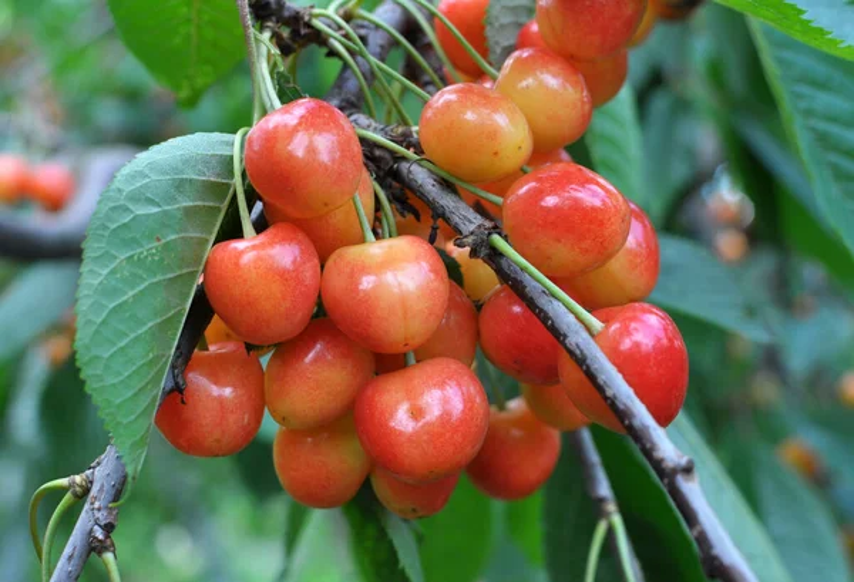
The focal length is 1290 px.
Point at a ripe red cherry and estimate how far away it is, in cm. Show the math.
Pixel: (423, 419)
Edge pixels: (359, 437), (487, 401)
Span in pixels = √((487 − 359)² + (437 − 401)²) = 133 px
True span ≈ 2.4 cm
Depth = focal length × true span ÷ span in pixels = 1290 × 2.4 ÷ 133 = 23.3 cm
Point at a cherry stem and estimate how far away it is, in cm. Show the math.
Pixel: (427, 165)
Edge pixels: (356, 128), (501, 202)
Span in pixels = √((501 − 356)² + (202 − 128)²) = 163 px
True span ≈ 3.1 cm
Depth = focal length × true span ÷ span in pixels = 1290 × 3.1 ÷ 163 = 24.5 cm
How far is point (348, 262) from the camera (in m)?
0.230
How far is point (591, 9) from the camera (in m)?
0.256
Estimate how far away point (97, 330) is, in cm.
21.8
